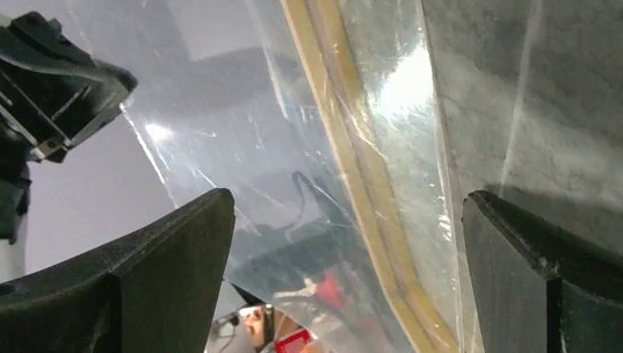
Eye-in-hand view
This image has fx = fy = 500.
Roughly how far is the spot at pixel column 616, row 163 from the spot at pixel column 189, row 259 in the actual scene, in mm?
90 millimetres.
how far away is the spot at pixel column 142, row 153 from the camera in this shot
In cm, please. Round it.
84 centimetres.
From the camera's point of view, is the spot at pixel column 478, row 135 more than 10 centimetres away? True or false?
True.
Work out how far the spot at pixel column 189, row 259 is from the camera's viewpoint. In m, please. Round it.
0.12 metres.
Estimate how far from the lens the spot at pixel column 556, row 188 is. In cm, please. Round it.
10 centimetres.
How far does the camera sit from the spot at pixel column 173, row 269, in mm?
110 millimetres.
